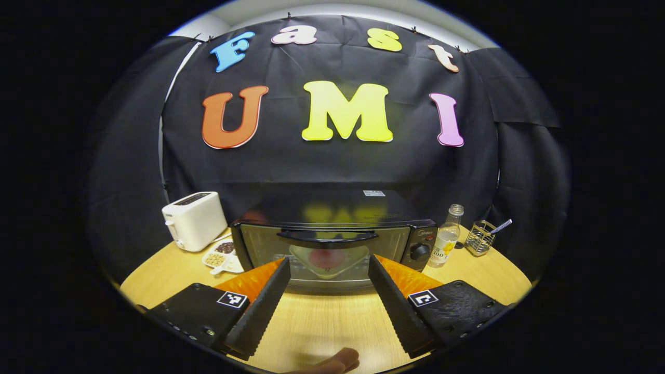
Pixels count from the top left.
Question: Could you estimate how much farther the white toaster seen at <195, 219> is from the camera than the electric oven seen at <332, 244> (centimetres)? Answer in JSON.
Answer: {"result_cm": 16.4}

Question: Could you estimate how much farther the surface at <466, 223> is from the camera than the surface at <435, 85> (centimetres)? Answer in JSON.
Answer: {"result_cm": 17.6}

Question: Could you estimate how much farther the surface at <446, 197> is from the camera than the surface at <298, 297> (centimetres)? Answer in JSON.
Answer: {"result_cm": 41.6}

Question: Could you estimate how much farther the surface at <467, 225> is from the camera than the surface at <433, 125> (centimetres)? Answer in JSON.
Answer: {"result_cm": 13.1}

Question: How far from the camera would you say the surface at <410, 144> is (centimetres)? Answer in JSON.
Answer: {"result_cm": 63.1}

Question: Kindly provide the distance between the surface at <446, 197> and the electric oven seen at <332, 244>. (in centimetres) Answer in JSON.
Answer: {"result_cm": 76.1}

